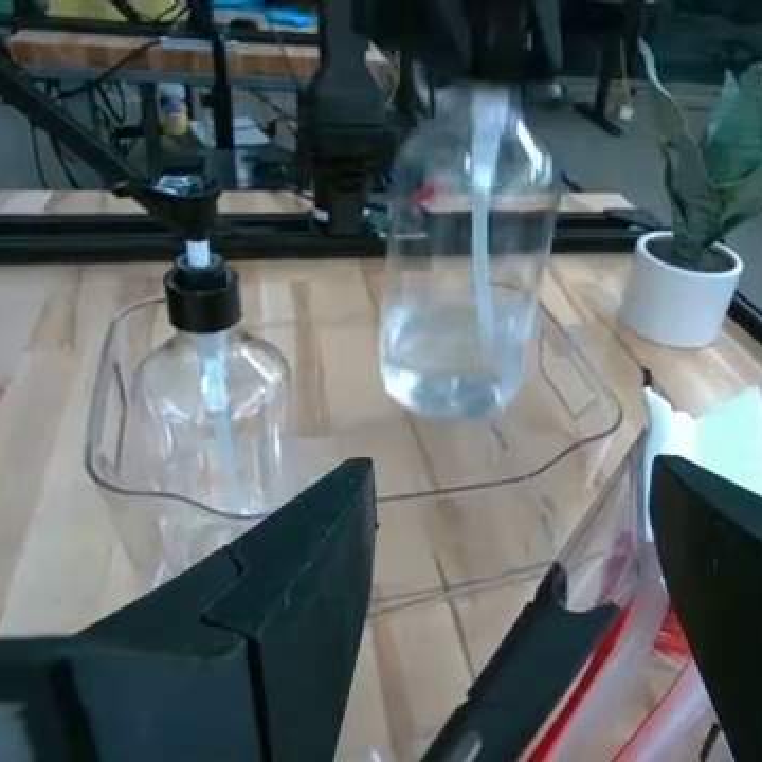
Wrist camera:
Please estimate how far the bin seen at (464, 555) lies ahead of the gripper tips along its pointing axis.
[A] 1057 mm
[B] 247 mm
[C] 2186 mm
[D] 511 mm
[B]
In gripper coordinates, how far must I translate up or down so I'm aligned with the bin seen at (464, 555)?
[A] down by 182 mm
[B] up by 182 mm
[A]
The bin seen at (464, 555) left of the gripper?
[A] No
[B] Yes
[B]
